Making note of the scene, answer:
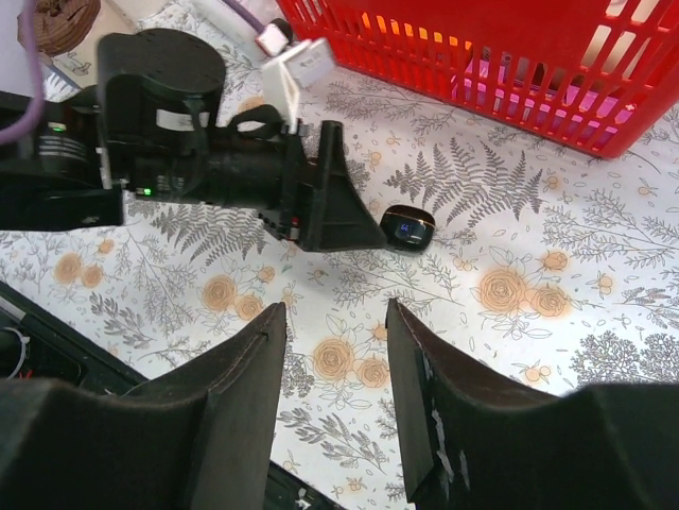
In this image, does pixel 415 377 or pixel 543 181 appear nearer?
pixel 415 377

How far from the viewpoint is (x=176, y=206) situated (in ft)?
1.658

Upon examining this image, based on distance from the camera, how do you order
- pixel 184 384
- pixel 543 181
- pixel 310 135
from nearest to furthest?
1. pixel 184 384
2. pixel 543 181
3. pixel 310 135

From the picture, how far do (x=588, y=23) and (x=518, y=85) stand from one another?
0.099m

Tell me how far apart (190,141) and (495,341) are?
0.300 metres

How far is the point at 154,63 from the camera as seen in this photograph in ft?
0.767

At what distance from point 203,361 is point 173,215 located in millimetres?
452

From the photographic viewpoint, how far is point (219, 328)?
441 millimetres

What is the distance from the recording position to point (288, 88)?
307 mm

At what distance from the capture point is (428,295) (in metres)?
0.402

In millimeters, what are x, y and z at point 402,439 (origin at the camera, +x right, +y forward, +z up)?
(17, 115, -50)

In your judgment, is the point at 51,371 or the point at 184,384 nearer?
the point at 184,384

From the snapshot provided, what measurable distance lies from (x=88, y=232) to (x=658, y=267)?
0.622 m

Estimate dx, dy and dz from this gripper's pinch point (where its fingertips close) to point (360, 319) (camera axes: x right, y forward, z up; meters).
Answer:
(0.021, 0.260, -0.039)

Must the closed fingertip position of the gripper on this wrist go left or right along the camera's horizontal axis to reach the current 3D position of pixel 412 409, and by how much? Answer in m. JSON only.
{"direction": "right", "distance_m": 0.019}

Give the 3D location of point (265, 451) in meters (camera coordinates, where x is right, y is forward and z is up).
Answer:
(-0.020, 0.112, -0.052)

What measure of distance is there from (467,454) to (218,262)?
0.437m

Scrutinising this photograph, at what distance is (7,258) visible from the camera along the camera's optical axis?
0.543 metres

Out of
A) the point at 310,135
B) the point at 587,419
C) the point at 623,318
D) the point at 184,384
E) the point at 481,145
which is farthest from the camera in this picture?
the point at 310,135

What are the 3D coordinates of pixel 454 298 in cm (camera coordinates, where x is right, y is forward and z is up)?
(10.9, 39.5, -3.6)

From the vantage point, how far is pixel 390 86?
1.604 ft

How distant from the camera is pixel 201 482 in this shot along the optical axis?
6.5 cm

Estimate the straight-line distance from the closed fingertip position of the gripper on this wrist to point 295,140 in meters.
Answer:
0.198

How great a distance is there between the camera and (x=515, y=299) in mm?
382

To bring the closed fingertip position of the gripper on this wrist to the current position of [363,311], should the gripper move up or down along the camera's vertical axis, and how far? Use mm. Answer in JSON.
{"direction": "down", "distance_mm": 32}

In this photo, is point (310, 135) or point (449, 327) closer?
point (449, 327)

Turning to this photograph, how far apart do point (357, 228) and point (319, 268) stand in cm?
9.3
